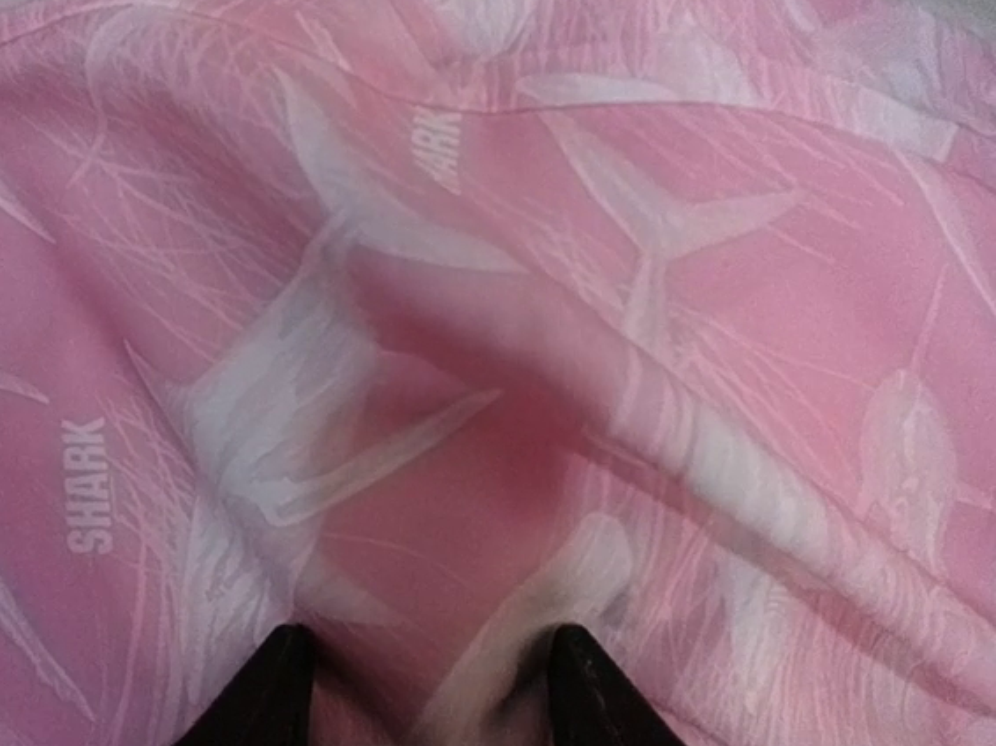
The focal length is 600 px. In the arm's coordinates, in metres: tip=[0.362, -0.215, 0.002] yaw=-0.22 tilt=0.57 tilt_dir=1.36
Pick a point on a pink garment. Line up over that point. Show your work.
Pink garment: pixel (442, 296)
Going straight down, the gripper lands at: (430, 657)
Offset right in the picture ≈ 0.002 m
Offset up in the picture ≈ 0.062 m
Picture right, in the arm's axes = (cos(yaw), sin(yaw)) = (cos(-0.22), sin(-0.22)) = (0.976, -0.218)
Picture up, in the arm's axes = (-sin(yaw), cos(yaw)) = (0.218, 0.976)
Move = offset right × picture right + offset up × picture up = 0.002 × (0.976, -0.218) + 0.062 × (0.218, 0.976) = (0.015, 0.060) m
Target = tip + move = (0.362, -0.215) + (0.015, 0.060) = (0.377, -0.155) m
Length of the move = √(0.015² + 0.060²) = 0.062 m
Lined up to begin with (within 0.02 m)? 0.062 ≥ 0.02, so no
